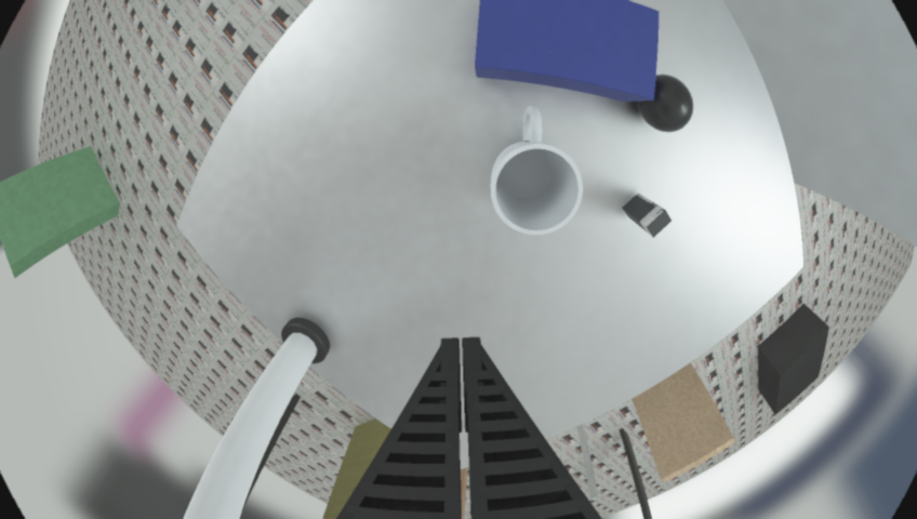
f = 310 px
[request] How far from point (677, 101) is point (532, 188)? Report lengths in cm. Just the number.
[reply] 19.4
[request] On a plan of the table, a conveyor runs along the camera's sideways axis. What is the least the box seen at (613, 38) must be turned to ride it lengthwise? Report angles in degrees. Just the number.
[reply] 4
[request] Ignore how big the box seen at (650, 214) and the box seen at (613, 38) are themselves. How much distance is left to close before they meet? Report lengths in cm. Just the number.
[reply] 11.4
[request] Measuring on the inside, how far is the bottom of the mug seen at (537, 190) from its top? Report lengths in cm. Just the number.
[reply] 9.2
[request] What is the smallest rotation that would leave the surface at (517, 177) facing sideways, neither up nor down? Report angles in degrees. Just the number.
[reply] 90
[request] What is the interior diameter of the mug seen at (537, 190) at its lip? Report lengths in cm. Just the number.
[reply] 7.3
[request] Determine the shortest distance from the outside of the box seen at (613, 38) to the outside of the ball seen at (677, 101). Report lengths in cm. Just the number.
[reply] 0.6
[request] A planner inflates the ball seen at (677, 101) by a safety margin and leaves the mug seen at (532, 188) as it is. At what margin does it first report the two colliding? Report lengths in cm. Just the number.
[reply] 11.3
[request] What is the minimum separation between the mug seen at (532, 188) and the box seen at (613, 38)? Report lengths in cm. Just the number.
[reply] 2.9
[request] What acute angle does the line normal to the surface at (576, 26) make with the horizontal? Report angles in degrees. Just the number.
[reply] 90
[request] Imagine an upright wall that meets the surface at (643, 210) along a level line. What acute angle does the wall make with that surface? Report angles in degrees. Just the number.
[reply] 0
